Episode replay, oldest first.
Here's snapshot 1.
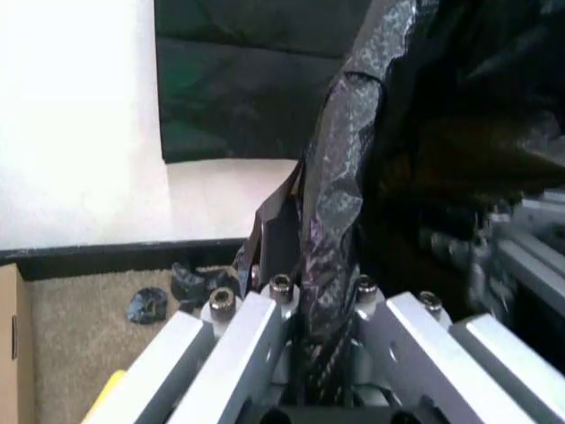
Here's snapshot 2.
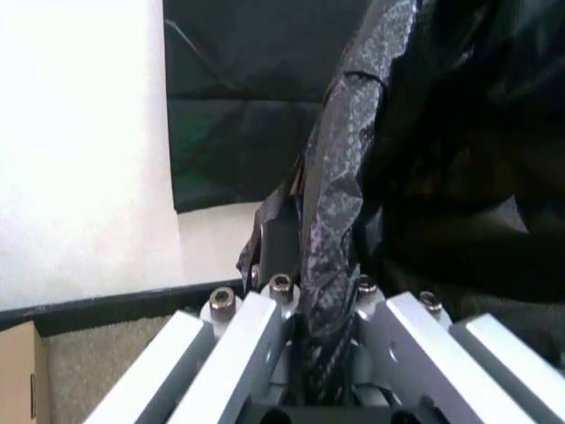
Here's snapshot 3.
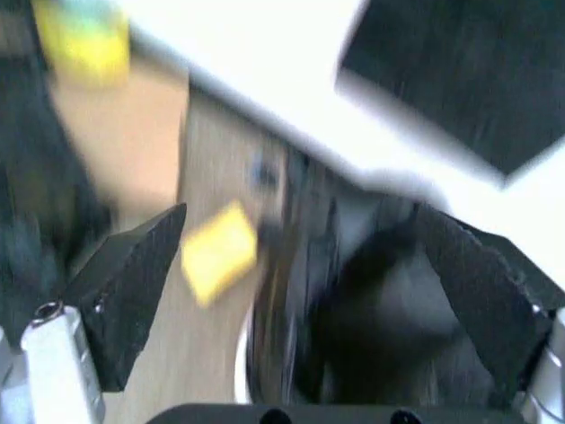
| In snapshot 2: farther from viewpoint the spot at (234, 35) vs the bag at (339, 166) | the spot at (234, 35) |
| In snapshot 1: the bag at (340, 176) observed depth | 8.7 centimeters |
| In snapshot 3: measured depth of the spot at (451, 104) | 40.1 centimeters |
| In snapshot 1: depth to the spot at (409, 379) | 7.2 centimeters |
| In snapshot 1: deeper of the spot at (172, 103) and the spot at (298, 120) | the spot at (298, 120) |
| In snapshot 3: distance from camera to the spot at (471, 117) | 40.5 centimeters |
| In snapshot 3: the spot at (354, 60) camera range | 39.6 centimeters |
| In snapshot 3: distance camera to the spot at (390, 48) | 37.4 centimeters |
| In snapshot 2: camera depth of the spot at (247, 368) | 6.8 centimeters |
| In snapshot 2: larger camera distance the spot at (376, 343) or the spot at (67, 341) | the spot at (67, 341) |
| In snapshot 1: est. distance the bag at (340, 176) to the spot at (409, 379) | 4.4 centimeters |
